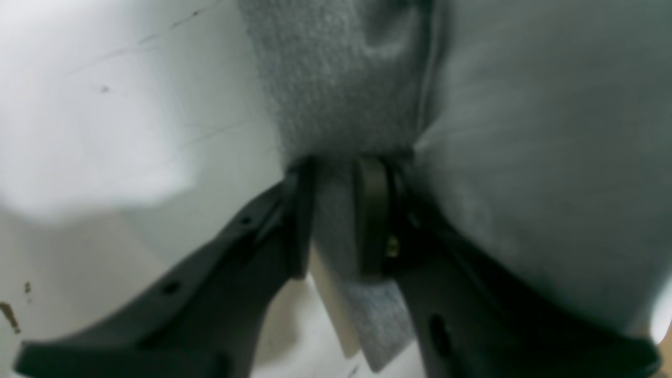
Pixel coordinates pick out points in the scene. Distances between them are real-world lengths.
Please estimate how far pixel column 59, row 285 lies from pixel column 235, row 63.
9.1 cm
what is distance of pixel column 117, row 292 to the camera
9.3 cm
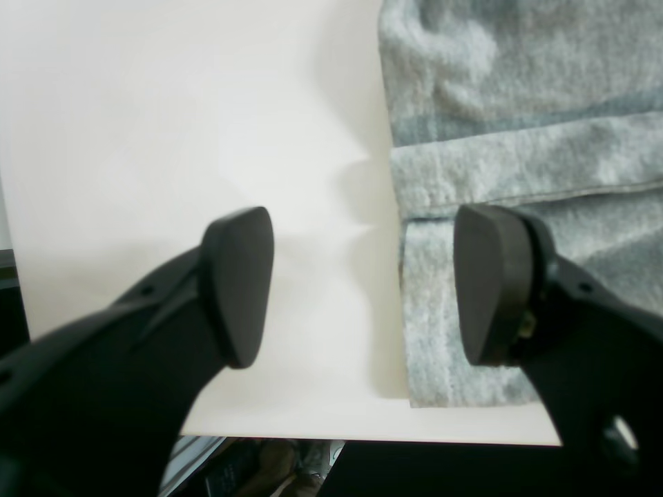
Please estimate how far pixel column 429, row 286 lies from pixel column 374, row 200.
5.4 cm
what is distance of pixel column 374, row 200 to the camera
19.8 cm
